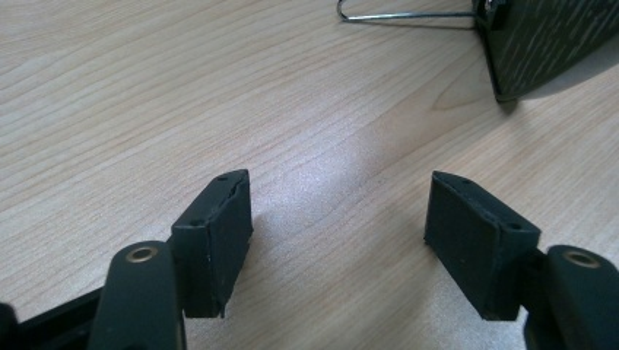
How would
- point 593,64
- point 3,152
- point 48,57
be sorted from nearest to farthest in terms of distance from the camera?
point 593,64
point 3,152
point 48,57

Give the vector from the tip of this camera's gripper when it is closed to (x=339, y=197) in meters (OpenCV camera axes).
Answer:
(0.001, 0.001, 0.001)

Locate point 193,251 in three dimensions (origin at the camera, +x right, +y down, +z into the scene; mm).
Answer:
(-24, 16, 66)

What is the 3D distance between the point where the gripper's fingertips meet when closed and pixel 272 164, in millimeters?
28

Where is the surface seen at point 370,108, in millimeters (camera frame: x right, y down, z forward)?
(26, -29, 136)

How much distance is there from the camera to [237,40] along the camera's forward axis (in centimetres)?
15.7

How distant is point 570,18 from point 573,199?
0.062 m

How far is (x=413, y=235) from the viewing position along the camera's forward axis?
10.7 centimetres

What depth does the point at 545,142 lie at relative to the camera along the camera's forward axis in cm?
12.8

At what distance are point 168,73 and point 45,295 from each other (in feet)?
0.320

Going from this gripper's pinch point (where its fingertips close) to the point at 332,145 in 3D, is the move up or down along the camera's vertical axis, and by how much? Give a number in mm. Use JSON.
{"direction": "up", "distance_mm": 20}

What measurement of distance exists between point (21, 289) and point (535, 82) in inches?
7.12

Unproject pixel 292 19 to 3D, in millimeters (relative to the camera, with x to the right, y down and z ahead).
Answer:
(-9, -82, 166)

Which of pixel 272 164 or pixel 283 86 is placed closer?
pixel 272 164

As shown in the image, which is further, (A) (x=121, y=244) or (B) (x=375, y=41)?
(B) (x=375, y=41)

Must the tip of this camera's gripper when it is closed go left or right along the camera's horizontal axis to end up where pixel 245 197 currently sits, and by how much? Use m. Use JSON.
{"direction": "left", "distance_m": 0.027}

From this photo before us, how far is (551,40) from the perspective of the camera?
0.336 ft

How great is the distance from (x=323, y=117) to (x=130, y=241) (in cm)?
8.5

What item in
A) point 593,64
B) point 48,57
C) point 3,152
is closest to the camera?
point 593,64

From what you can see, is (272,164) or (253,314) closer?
(253,314)

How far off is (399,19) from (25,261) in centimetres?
19.0

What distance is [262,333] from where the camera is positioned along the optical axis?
9.2cm

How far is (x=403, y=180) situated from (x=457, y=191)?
0.039 metres

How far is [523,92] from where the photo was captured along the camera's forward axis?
118 mm

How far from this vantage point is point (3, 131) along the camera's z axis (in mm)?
126

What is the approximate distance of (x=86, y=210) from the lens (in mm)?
110

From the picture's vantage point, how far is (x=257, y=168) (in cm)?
12.0
